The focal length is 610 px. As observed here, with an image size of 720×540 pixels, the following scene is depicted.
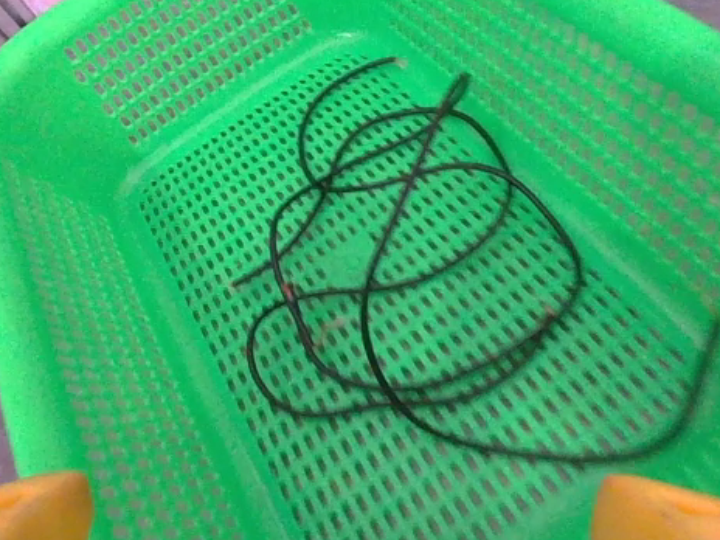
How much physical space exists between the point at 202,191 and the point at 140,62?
82 millimetres

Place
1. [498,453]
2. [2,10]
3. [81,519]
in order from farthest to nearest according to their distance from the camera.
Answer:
[2,10]
[498,453]
[81,519]

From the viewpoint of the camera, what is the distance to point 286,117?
14.39 inches

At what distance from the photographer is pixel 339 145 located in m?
0.34

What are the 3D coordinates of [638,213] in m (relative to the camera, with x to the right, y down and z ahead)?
(0.115, -0.023, 0.253)

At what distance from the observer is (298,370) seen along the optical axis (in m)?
0.28

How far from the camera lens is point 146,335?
0.29 metres

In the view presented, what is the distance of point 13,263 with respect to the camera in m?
0.24

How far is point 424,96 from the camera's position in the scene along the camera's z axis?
345 millimetres

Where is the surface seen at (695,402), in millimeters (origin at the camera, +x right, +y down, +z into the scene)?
(128, 51, 233)

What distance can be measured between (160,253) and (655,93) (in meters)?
0.26

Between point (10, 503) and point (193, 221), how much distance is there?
0.916 ft

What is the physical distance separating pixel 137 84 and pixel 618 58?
0.863 feet

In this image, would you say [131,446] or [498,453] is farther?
[498,453]

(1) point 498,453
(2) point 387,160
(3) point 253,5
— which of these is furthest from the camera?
(3) point 253,5

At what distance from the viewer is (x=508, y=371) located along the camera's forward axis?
256mm

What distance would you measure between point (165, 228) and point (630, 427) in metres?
0.26

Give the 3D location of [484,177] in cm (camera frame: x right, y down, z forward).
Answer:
(6.3, -4.6, 30.8)

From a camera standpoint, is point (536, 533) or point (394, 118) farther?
point (394, 118)

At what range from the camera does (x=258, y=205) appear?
33.8cm

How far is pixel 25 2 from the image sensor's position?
535mm

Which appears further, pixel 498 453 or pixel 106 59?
pixel 106 59

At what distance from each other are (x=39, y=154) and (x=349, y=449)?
227 millimetres
